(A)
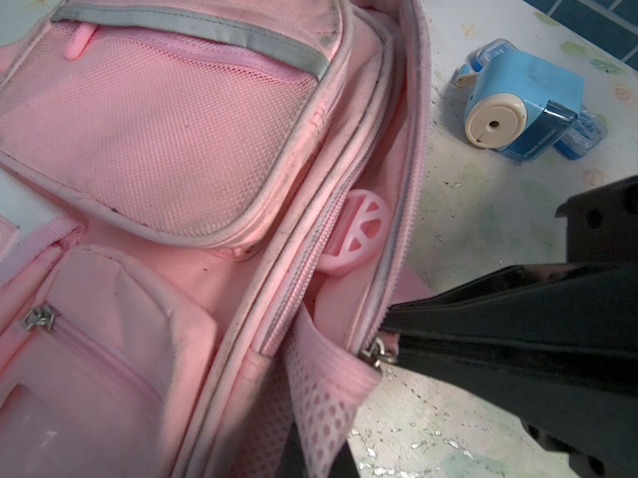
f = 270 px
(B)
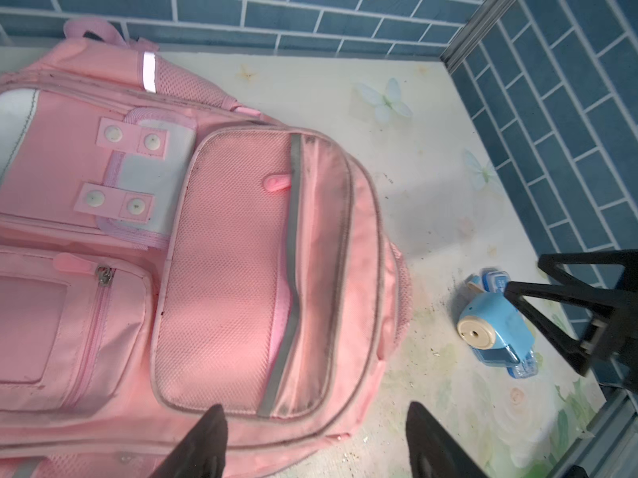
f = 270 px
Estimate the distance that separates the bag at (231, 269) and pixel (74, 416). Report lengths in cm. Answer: approximately 14.7 cm
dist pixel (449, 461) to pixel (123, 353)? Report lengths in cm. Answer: approximately 23.7 cm
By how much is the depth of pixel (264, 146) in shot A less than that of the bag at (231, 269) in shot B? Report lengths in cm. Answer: 13.4 cm
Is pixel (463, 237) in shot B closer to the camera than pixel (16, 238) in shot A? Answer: no
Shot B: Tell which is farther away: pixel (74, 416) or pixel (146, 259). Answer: pixel (146, 259)
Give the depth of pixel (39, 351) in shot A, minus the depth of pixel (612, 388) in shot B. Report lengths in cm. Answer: -38.8 cm
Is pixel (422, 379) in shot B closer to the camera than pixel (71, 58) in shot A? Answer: no
